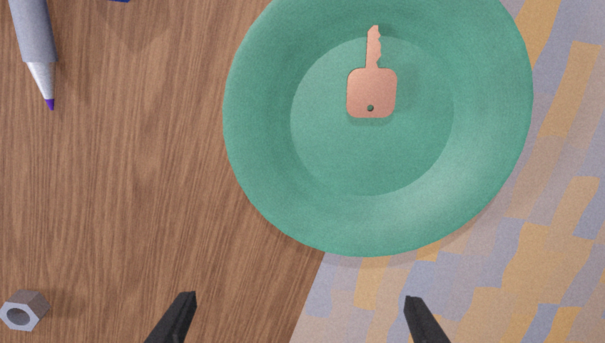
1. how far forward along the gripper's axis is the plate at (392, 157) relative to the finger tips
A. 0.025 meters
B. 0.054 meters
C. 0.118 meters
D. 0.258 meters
C
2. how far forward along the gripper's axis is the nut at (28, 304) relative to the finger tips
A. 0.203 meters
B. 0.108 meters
B
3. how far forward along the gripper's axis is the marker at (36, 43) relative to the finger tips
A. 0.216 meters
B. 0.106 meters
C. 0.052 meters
B
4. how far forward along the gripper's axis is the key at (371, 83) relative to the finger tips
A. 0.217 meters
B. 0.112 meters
B
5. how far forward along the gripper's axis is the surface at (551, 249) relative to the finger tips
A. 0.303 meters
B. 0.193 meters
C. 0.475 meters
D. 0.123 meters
D
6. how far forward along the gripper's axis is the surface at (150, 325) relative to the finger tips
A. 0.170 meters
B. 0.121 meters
B
